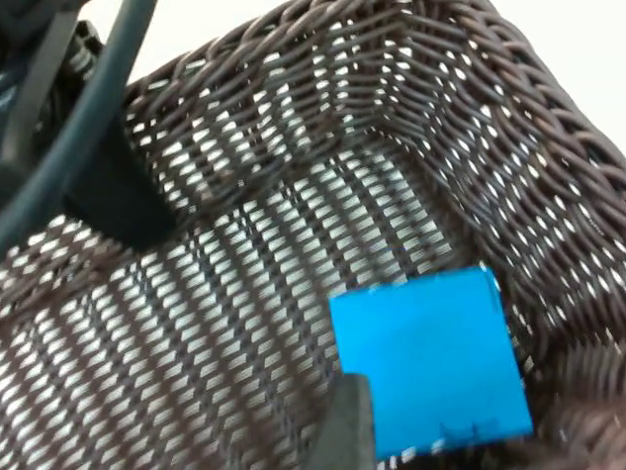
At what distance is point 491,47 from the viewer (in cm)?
20.8

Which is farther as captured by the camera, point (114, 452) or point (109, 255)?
point (109, 255)

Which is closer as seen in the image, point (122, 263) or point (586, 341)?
point (586, 341)

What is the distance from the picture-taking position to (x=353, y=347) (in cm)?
17.4

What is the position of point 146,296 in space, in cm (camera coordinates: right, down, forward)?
(-7.7, 2.9, 27.9)

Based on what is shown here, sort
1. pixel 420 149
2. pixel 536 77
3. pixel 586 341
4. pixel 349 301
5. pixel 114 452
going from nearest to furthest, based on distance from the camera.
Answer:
pixel 349 301, pixel 536 77, pixel 586 341, pixel 114 452, pixel 420 149

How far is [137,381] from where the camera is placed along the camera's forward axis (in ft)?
0.867

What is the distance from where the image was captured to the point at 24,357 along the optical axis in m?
0.271

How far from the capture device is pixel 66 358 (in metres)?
0.270

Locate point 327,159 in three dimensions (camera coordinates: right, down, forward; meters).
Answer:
(0.007, -0.037, 0.293)

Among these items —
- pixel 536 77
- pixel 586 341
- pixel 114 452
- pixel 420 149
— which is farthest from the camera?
pixel 420 149

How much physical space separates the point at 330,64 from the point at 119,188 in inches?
3.80

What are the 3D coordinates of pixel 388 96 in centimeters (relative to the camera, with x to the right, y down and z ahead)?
(3.3, -6.0, 26.5)

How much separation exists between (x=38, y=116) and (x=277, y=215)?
0.141 meters

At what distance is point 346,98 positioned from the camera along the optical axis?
0.267 meters

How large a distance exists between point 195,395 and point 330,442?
18.5 centimetres

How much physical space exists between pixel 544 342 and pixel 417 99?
11.3cm

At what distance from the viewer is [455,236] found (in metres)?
0.274

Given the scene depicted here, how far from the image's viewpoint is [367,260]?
0.277 metres

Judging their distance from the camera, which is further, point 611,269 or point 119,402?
point 119,402

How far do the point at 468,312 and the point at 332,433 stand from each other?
0.094m

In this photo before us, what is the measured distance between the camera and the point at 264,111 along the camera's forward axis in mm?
253

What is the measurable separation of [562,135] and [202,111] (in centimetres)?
13.1
